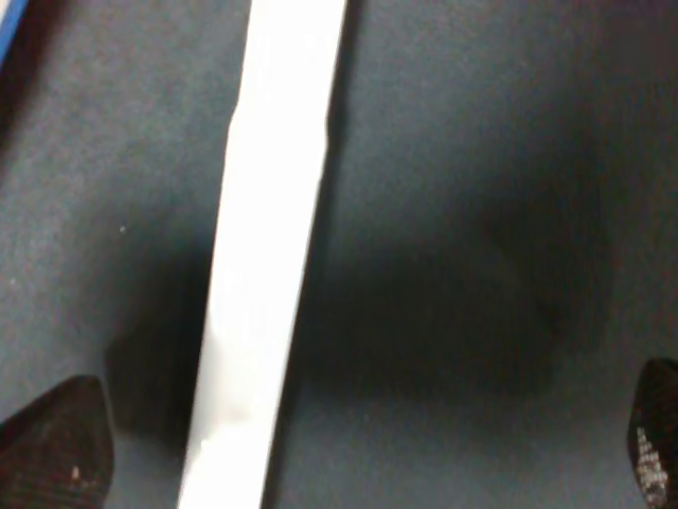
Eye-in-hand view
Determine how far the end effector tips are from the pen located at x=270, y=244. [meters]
0.038 meters.

